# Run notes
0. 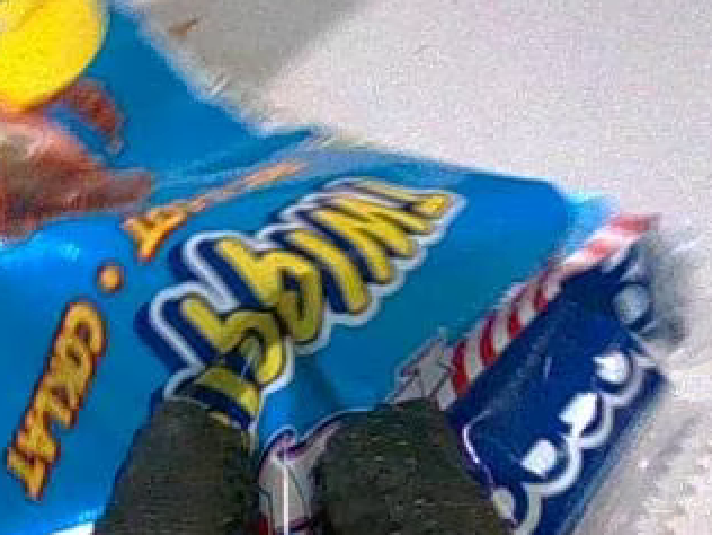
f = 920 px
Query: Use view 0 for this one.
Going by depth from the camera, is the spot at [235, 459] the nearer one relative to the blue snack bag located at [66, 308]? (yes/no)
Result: Yes
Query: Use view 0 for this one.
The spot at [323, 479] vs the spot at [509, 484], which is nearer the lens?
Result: The spot at [323, 479].
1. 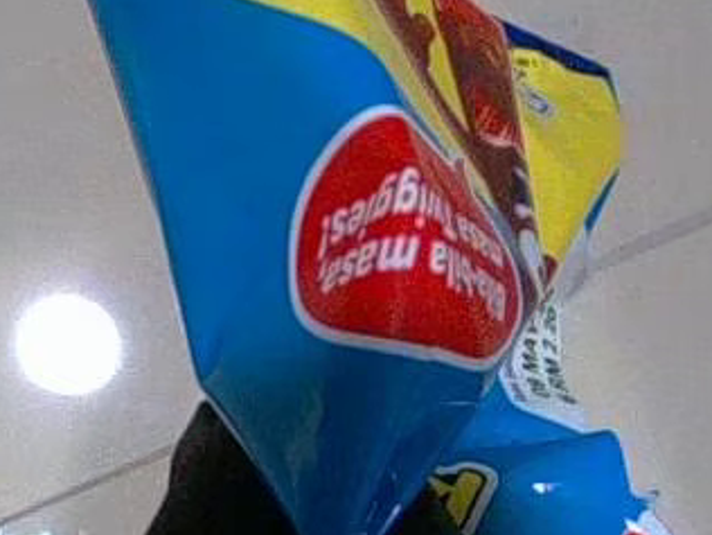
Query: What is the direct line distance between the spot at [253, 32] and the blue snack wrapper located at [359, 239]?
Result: Straight line: 0.022 m.
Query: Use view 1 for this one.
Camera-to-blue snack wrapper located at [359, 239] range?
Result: That's 0.071 m.
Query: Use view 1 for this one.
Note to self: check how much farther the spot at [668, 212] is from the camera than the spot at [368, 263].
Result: Roughly 0.715 m farther from the camera.
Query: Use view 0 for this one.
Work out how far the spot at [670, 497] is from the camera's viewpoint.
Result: The camera is 0.134 m from the spot at [670, 497].
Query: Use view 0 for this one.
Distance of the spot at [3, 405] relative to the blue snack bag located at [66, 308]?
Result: My estimate is 0.015 m.
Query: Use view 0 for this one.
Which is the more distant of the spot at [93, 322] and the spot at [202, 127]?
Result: That's the spot at [202, 127].
